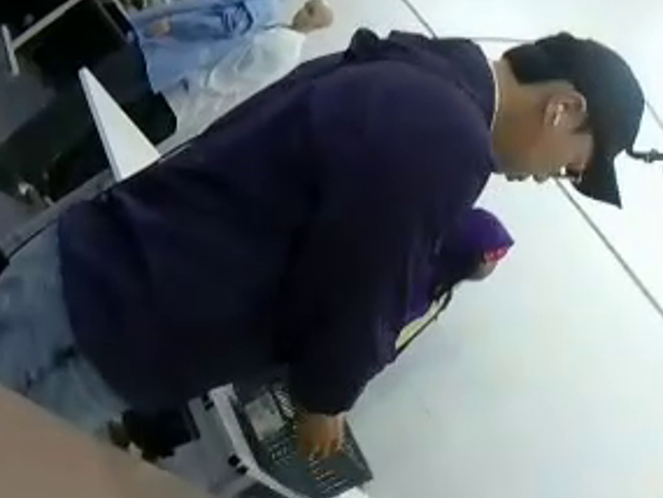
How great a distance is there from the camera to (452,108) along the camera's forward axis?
1022 mm

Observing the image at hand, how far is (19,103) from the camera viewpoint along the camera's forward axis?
4548 millimetres

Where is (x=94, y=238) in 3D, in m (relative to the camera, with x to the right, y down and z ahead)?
(-0.300, -0.016, 1.036)

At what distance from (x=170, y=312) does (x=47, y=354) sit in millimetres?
172

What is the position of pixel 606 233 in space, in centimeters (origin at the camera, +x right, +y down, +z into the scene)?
(165.2, -10.5, 489.1)

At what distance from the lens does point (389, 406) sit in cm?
499.2

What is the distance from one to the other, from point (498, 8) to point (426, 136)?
5.12 metres

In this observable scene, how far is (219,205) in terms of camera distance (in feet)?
3.43

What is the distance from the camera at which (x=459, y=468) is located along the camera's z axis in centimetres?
463.3

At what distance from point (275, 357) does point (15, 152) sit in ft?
9.38

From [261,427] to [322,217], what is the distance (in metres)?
0.80

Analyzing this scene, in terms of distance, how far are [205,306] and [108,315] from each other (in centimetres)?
12.3

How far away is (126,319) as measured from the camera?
3.342 feet

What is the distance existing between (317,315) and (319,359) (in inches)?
2.45

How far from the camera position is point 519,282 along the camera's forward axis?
499.4 centimetres

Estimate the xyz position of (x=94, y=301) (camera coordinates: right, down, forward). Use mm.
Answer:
(-295, 62, 1016)

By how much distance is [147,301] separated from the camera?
1.02 meters

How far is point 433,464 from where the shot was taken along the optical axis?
4704 mm
